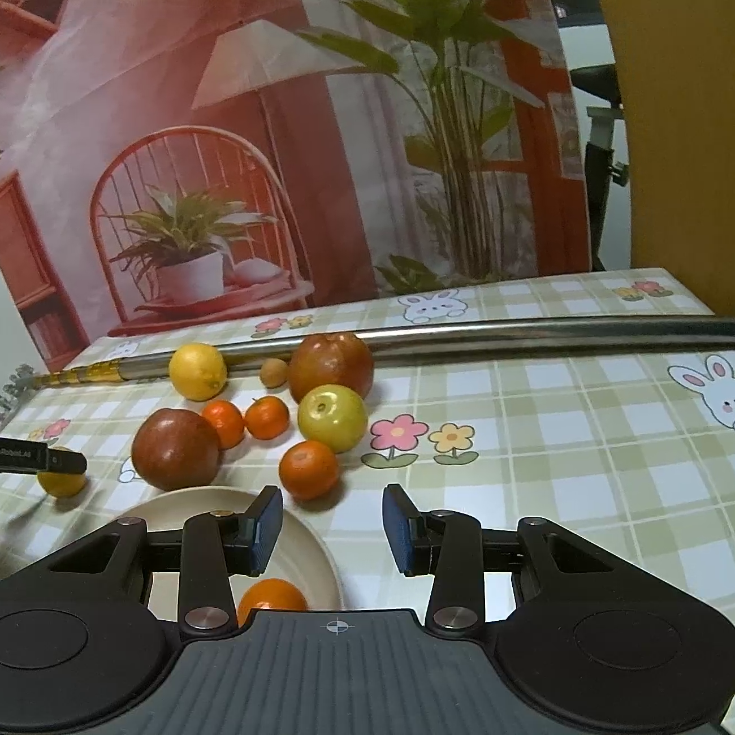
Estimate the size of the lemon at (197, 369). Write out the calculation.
Actual size ≈ 5.5 cm
Edge pixels: (197, 343), (197, 401)
Apparent size = 401 − 343 = 58 px
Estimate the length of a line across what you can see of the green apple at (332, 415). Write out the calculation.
Actual size ≈ 4.7 cm
Edge pixels: (302, 400), (364, 431)
Apparent size = √((364 − 302)² + (431 − 400)²) = 69 px
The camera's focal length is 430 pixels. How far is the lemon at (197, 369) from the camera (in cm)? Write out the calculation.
Depth = focal length × actual size / apparent size = 430 × 5.5 / 58 = 40.8 cm
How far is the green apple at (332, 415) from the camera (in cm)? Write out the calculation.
Depth = focal length × actual size / apparent size = 430 × 4.7 / 69 = 29.3 cm
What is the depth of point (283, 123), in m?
0.561
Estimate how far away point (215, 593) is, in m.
0.064
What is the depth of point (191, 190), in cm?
64.0
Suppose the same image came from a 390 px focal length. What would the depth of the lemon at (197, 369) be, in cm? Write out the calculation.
Depth = focal length × actual size / apparent size = 390 × 5.5 / 58 = 37.0 cm
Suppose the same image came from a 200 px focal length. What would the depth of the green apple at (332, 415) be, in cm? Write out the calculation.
Depth = focal length × actual size / apparent size = 200 × 4.7 / 69 = 13.6 cm
